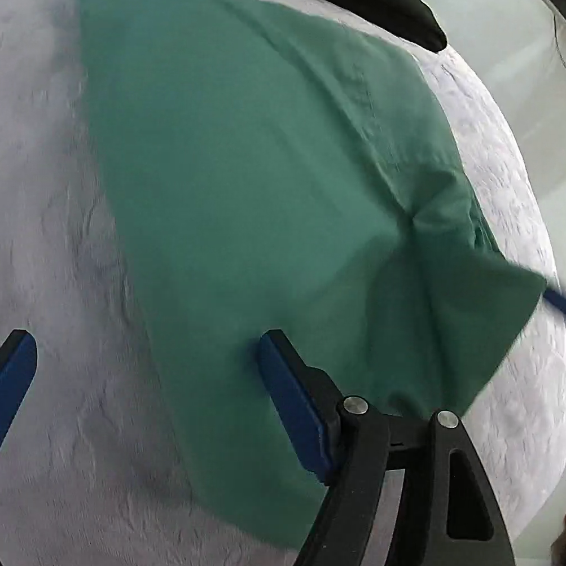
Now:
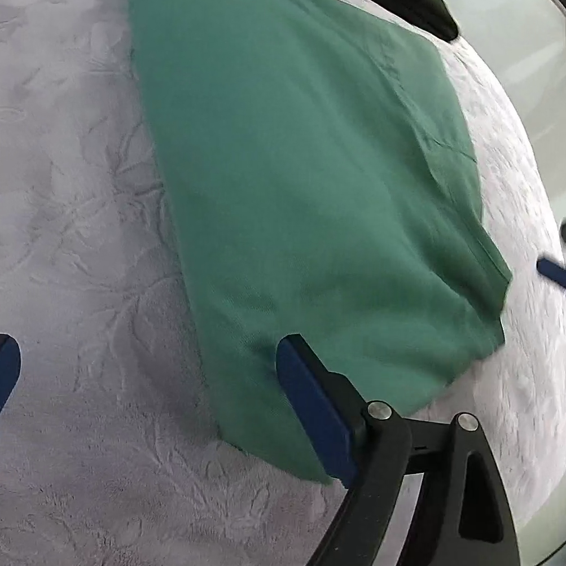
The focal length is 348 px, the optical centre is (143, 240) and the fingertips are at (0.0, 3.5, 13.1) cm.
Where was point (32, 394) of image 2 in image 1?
[11, 476]
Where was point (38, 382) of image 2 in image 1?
[16, 465]
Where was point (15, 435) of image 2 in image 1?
[1, 508]
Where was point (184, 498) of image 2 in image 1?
[158, 559]
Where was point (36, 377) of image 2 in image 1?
[14, 458]
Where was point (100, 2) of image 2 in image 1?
[59, 41]
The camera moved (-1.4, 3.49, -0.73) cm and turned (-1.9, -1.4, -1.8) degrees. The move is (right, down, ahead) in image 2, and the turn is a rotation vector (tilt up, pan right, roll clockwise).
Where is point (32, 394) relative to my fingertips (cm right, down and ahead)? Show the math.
Same point in image 1: (11, 476)
Lens distortion: too large to triangulate
Estimated depth ≈ 14.6 cm
Right of the camera ≈ -5.2 cm
Down from the camera ≈ 7.2 cm
From the fingertips = (right, down, depth) − fingertips = (-5.2, 7.2, 14.6) − (0.0, 3.5, 13.1) = (-5.2, 3.7, 1.5) cm
If I closed now, would that point be between the fingertips? no
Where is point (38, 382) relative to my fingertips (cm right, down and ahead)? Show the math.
Same point in image 1: (16, 465)
Lens distortion: too large to triangulate
Estimated depth ≈ 14.8 cm
Right of the camera ≈ -4.9 cm
Down from the camera ≈ 6.7 cm
From the fingertips = (right, down, depth) − fingertips = (-4.9, 6.7, 14.8) − (0.0, 3.5, 13.1) = (-4.9, 3.2, 1.7) cm
If I closed now, would that point be between the fingertips? no
